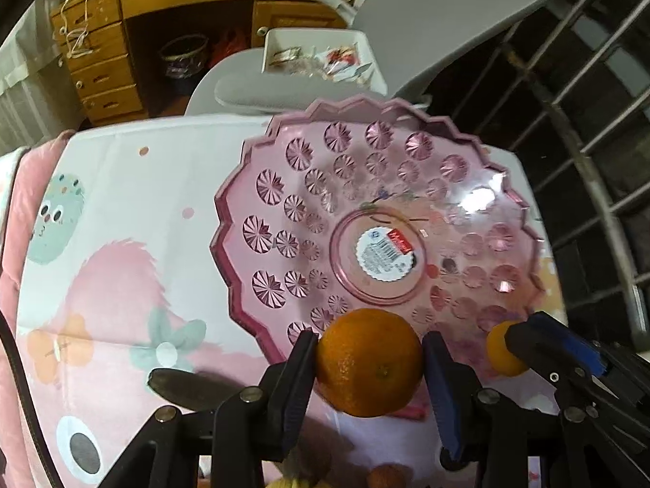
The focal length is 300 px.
**How wide should I open the fingers to get around the orange, in centimeters? Number only.**
4.1

**please estimate depth for the orange
In centimeters, please. Number only.**
9.9

